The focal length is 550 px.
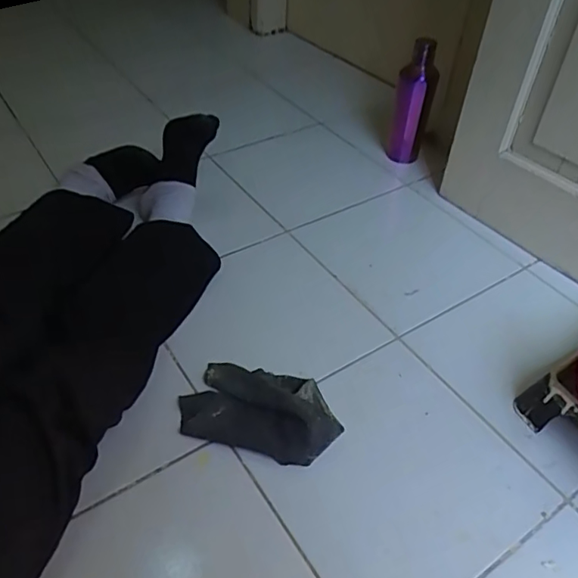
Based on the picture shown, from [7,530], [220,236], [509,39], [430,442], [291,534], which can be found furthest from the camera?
[220,236]

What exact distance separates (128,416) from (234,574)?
221mm

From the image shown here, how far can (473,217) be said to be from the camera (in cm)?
106.0

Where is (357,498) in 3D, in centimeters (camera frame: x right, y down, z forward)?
(8.0, 24.4, 63.7)

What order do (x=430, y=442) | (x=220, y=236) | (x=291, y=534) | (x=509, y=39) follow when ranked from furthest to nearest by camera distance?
(x=220, y=236)
(x=509, y=39)
(x=430, y=442)
(x=291, y=534)

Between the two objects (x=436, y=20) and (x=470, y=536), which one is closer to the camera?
(x=470, y=536)

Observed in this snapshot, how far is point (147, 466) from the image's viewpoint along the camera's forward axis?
65.1 centimetres

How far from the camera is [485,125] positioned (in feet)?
2.997

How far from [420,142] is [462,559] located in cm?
82.8

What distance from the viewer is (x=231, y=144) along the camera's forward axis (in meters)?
1.200

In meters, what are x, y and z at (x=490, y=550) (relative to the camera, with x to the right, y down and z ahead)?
(0.222, 0.288, 0.600)

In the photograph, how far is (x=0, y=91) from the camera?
1355mm

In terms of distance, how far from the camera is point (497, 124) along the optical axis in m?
0.904

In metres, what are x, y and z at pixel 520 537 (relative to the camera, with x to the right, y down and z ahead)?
(0.260, 0.278, 0.611)

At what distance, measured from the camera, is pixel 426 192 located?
43.05 inches

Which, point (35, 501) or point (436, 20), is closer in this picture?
point (35, 501)

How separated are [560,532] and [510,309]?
0.341 metres

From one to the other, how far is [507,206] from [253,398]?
0.605 metres

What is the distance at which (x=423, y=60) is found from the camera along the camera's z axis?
1006 millimetres

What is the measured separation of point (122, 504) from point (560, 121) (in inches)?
32.08

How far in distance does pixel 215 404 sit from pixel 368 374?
21.7 centimetres

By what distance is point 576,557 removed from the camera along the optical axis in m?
0.600

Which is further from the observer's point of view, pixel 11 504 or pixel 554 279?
pixel 554 279
